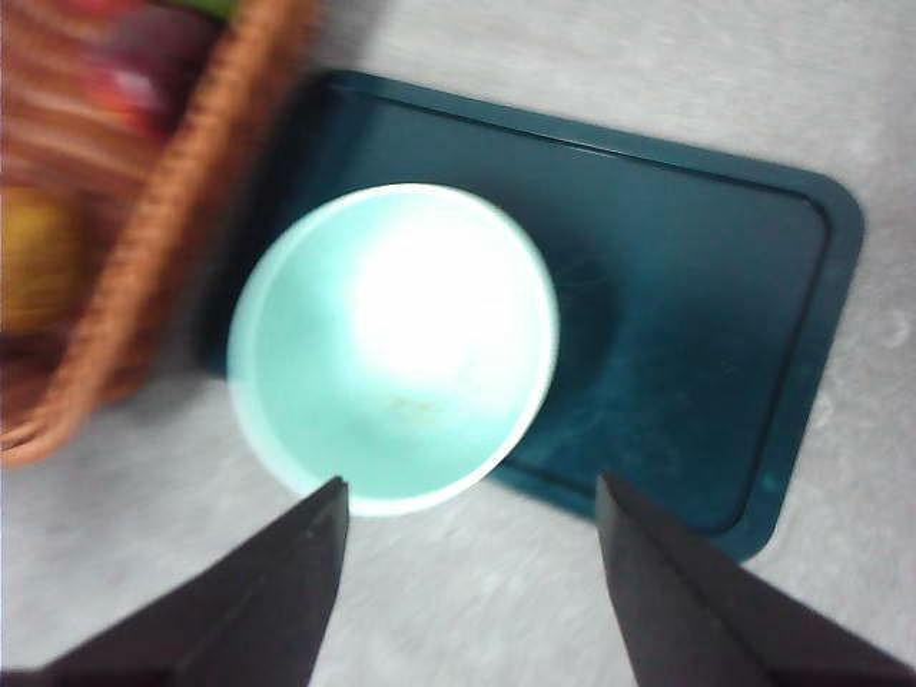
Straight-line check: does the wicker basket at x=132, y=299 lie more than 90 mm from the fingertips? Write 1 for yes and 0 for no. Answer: 1
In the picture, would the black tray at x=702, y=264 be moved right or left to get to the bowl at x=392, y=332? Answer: Left.
